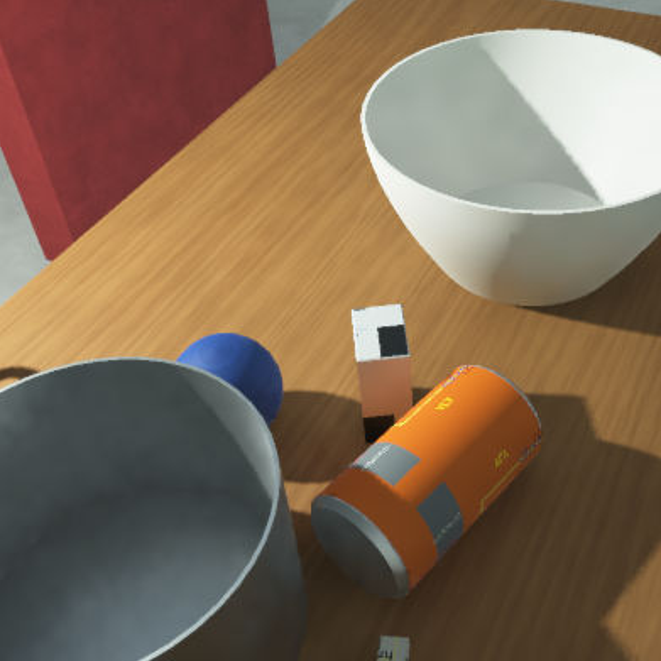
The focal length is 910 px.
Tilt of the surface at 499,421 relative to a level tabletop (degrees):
36 deg
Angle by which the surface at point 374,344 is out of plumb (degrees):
90 deg
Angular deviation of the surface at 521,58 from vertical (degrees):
14 deg
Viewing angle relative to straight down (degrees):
47 deg
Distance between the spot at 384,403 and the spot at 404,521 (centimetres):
10.1 cm
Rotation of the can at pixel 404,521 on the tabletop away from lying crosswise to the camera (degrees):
46 deg
